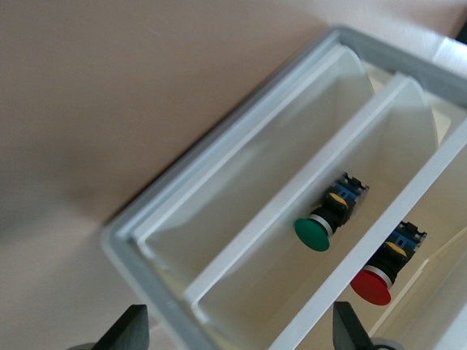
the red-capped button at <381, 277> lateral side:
Right
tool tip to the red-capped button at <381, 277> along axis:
3.5 in
